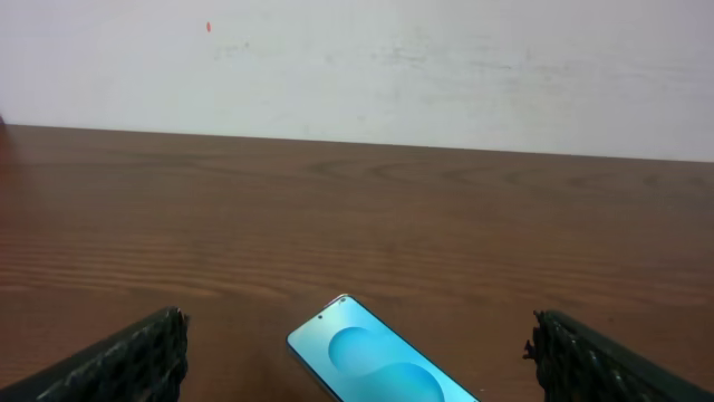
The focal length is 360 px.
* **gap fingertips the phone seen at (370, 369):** 0.183 metres
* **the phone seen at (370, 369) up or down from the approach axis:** down
